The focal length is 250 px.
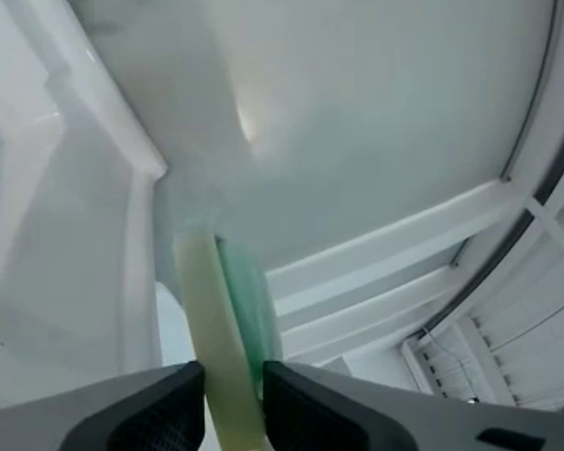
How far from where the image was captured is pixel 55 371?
5.04 inches

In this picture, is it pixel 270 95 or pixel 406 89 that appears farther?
pixel 406 89

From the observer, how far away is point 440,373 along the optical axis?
3.23m

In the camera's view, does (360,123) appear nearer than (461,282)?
Yes

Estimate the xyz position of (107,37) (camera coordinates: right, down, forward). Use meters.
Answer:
(-0.337, -0.398, 0.371)

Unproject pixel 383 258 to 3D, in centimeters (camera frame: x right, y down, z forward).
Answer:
(50.9, 16.1, 123.5)

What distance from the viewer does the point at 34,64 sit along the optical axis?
19.8 cm

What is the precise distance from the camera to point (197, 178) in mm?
714

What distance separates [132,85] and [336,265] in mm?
1108

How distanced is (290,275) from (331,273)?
0.666 feet

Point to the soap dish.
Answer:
[228, 358]

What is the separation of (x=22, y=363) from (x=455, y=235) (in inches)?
66.15

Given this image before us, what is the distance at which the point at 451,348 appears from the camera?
283.6cm

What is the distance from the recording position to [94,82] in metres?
0.32

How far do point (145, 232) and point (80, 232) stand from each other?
15.0 cm

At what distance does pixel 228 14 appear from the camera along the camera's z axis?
444 mm

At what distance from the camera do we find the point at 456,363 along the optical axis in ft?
9.20

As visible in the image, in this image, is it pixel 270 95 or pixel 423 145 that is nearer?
pixel 270 95
